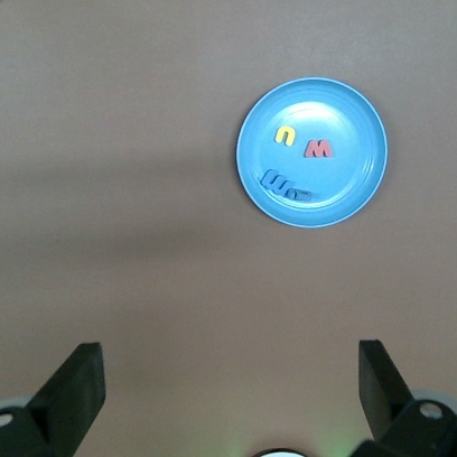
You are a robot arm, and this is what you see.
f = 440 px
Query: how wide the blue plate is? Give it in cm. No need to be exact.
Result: 20 cm
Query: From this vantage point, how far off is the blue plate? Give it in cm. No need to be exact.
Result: 58 cm
